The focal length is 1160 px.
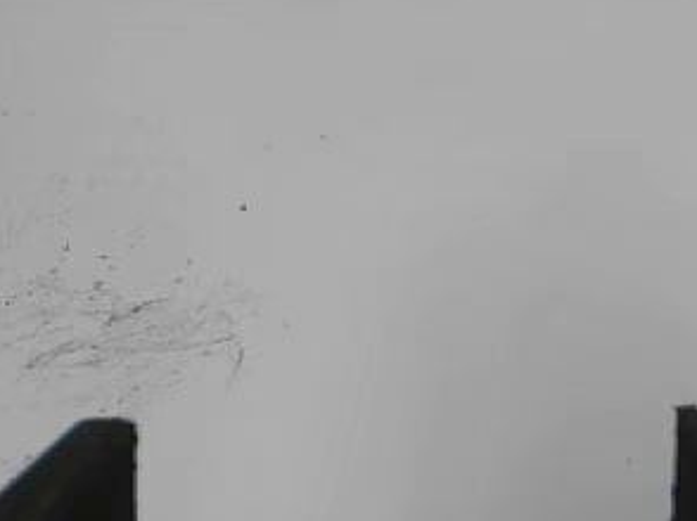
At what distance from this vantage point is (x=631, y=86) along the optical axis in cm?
45.9

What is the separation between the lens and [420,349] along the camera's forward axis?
0.40m

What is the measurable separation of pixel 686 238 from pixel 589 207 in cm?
3.7

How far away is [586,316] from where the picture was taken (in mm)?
399

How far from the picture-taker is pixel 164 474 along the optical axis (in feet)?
1.23

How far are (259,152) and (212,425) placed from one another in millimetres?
118

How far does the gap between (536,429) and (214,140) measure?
0.17 m

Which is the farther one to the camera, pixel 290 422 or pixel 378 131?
pixel 378 131

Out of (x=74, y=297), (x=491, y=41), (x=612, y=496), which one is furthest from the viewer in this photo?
(x=491, y=41)

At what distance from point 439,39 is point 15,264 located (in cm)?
19.1

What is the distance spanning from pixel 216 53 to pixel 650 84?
178mm

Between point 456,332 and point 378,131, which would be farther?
point 378,131

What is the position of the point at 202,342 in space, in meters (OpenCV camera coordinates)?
(-0.050, 0.028, 0.404)

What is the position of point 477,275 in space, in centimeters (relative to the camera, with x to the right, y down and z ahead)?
(4.6, 0.5, 41.1)

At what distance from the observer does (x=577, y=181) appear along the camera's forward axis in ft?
1.42

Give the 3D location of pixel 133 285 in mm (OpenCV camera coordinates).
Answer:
(-76, 9, 419)

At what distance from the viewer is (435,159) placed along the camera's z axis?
1.458 ft

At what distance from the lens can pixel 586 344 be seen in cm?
39.2

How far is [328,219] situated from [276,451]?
0.10 m

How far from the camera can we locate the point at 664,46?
470 mm

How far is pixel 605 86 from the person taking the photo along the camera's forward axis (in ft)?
1.51

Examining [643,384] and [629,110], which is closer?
[643,384]

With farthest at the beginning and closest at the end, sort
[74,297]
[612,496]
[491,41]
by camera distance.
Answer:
[491,41] > [74,297] > [612,496]
